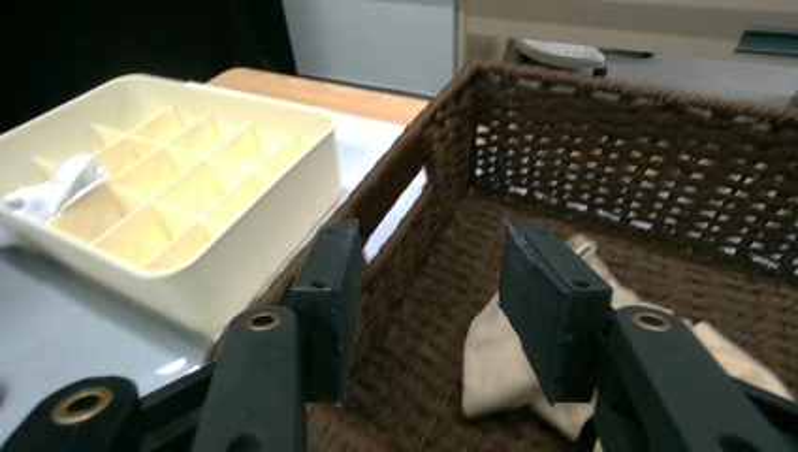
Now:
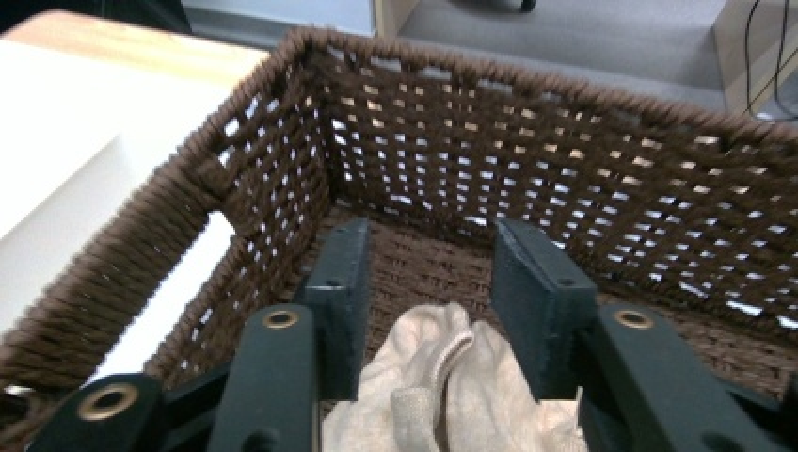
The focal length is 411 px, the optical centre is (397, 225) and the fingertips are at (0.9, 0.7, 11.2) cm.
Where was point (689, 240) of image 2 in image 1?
[756, 211]
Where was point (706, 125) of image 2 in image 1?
[759, 114]
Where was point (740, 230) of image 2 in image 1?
[794, 199]
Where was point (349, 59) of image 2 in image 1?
[502, 80]
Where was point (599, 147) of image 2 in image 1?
[680, 137]
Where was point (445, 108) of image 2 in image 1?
[567, 112]
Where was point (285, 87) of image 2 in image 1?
[461, 97]
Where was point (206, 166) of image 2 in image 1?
[429, 130]
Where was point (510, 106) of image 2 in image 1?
[616, 108]
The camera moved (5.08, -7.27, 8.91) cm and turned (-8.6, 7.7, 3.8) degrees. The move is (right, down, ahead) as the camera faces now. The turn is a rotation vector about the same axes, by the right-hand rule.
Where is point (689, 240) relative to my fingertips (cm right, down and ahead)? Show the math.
Match in image 1: (756, 211)
Lens distortion: small
Without the rotation = (756, 211) rotated by (8.6, -7.7, -3.8) degrees = (671, 133)
Parallax in y = 133 - 240 = -107 px
Pixels from centre = 133 - 225 = -92 px
Depth = (focal length * move down - pixels from centre * move ahead) / parallax = (411 * (-7.27) - (-92) * 8.91) / (-107) = (-2987.97 - (-819.72)) / (-107) = -2168.25 / (-107) = 20.3 cm
Right of the camera: about 14.6 cm
Down from the camera: about 0.7 cm
From the fingertips = (right, down, depth) - fingertips = (14.6, 0.7, 20.3) - (0.9, 0.7, 11.2) = (13.7, 0.0, 9.1) cm
Would closing now pinch that exact spot? no
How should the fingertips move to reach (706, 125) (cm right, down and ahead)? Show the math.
Match in image 1: (759, 114)
Lens distortion: small
Without the rotation = (759, 114) rotated by (8.6, -7.7, -3.8) degrees = (677, 38)
Parallax in y = 38 - 125 = -87 px
Pixels from centre = 38 - 225 = -187 px
Depth = (focal length * move down - pixels from centre * move ahead) / parallax = (411 * (-7.27) - (-187) * 8.91) / (-87) = (-2987.97 - (-1666.17)) / (-87) = -1321.8 / (-87) = 15.2 cm
Right of the camera: about 11.6 cm
Down from the camera: about -3.8 cm
From the fingertips = (right, down, depth) - fingertips = (11.6, -3.8, 15.2) - (0.9, 0.7, 11.2) = (10.7, -4.5, 4.0) cm
Would closing now pinch that exact spot? no
